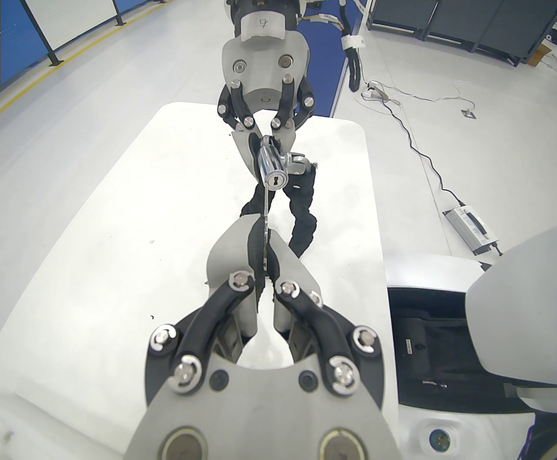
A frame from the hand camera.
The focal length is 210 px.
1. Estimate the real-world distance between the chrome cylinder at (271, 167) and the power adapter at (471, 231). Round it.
1.38 metres
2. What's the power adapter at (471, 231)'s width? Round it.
0.14 metres
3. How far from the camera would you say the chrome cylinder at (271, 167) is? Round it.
0.15 metres
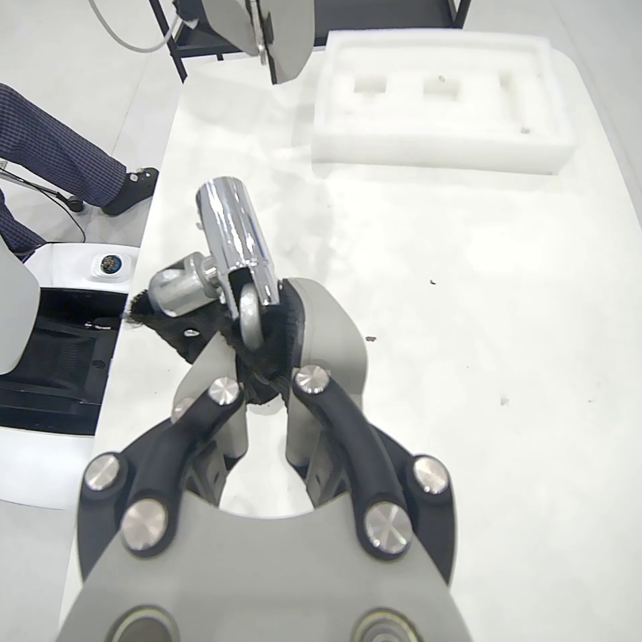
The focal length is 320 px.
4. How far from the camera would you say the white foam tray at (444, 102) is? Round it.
0.38 metres
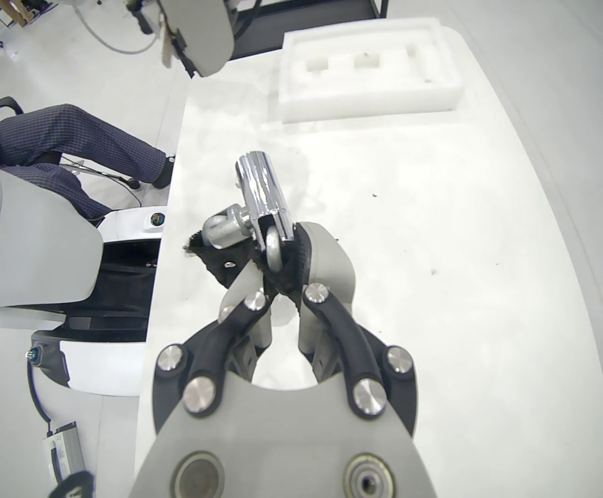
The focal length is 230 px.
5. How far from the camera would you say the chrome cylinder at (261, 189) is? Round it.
0.10 metres
